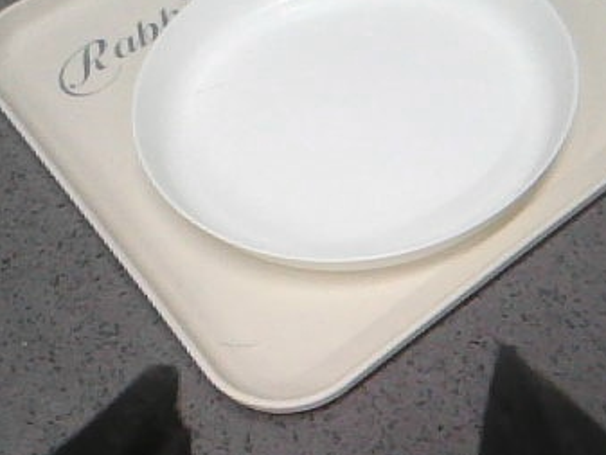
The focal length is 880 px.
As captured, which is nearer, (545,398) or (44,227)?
(545,398)

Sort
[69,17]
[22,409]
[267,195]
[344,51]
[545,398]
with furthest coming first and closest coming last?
[69,17] → [344,51] → [267,195] → [22,409] → [545,398]

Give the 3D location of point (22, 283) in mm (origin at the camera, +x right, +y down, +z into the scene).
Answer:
(-109, 22, 352)

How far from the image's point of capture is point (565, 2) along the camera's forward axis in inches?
15.57

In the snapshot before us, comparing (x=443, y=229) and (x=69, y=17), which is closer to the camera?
(x=443, y=229)

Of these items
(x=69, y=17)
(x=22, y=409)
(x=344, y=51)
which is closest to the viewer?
(x=22, y=409)

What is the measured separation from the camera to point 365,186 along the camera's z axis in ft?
1.14

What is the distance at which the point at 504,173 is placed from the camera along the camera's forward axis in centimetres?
34.0

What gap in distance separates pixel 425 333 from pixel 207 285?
0.278 feet

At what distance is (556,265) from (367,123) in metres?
0.10

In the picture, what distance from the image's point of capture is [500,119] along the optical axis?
358 mm

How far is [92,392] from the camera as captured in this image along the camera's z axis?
318mm

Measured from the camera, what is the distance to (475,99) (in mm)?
367

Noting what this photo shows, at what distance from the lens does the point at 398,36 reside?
39.5cm

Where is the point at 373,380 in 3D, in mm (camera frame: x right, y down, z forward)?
(24, 53, 302)

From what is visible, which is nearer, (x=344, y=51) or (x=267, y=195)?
(x=267, y=195)

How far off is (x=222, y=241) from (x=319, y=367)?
6.9 cm

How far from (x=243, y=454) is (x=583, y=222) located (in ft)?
0.49

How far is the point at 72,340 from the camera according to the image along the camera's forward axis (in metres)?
0.33

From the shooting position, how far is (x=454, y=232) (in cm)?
31.8

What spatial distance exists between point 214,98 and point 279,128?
36 millimetres

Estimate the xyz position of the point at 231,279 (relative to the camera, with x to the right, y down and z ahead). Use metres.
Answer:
(-0.027, 0.020, 0.335)
